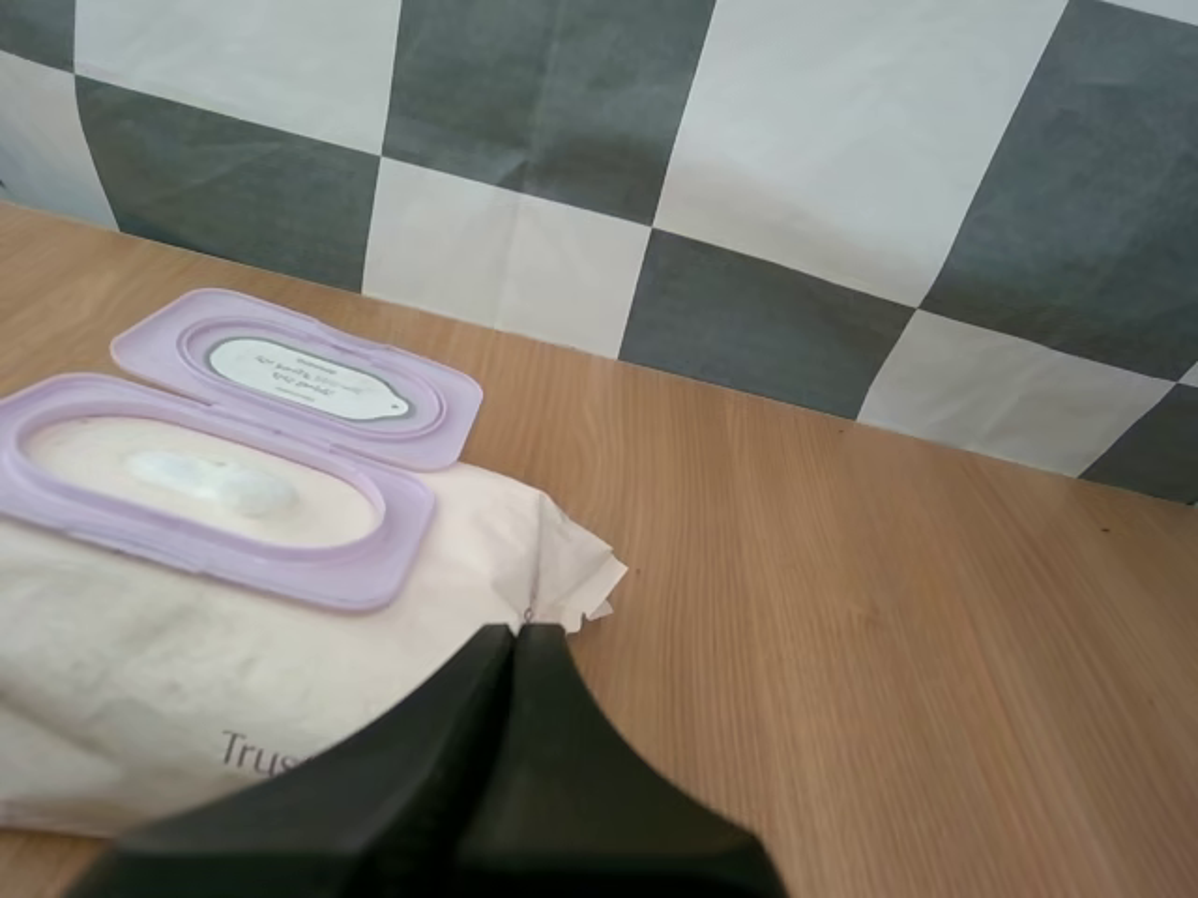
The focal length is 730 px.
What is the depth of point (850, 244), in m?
0.394
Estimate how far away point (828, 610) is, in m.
0.313
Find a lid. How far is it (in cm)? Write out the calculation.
Pixel: (276, 369)
Endpoints: (140, 322), (467, 435)
Apparent size = √((467 − 140)² + (435 − 322)²) = 346 px
Physical size ≈ 11.1 cm
Distance = focal length × physical size / apparent size = 730 × 11.1 / 346 = 23.4 cm
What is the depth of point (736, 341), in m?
0.434
